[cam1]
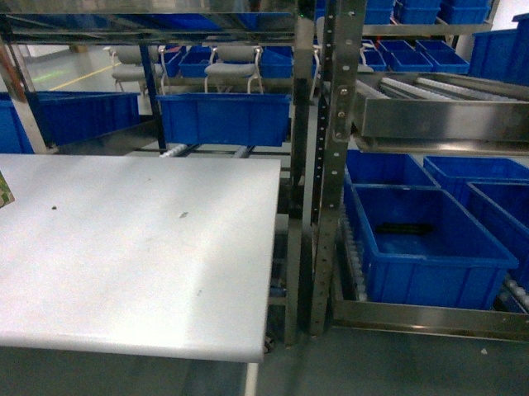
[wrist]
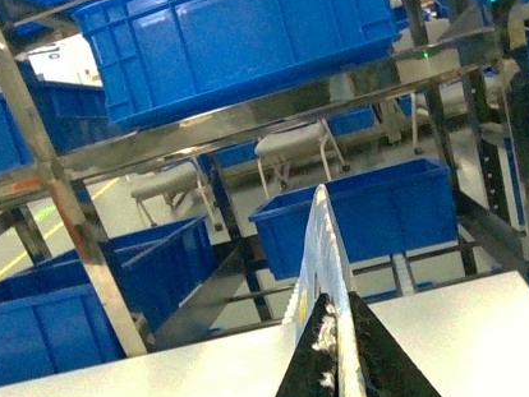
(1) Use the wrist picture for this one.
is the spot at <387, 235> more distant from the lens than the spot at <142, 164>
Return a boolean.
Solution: True
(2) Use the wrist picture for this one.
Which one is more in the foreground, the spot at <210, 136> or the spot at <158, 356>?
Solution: The spot at <210, 136>.
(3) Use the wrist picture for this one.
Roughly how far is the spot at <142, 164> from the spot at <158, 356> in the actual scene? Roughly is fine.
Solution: It's about 31 cm.
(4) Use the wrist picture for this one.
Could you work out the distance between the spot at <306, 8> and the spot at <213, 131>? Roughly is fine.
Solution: approx 20 cm
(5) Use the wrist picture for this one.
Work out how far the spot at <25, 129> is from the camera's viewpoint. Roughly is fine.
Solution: That's 74 cm.
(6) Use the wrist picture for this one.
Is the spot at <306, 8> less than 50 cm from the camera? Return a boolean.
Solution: False
